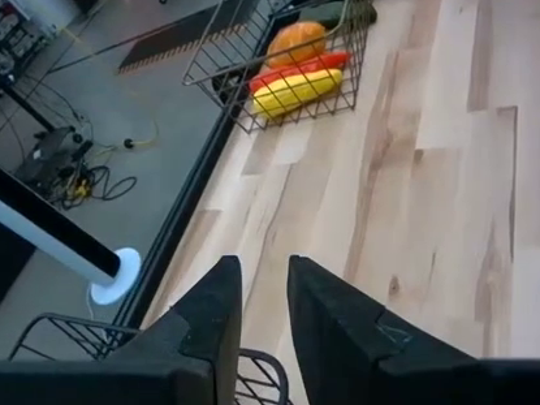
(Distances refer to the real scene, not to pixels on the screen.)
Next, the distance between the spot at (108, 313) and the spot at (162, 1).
about 360 centimeters

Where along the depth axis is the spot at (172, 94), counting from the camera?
about 286 centimeters

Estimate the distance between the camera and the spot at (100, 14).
about 514 centimeters

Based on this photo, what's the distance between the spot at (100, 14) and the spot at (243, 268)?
about 570 centimeters

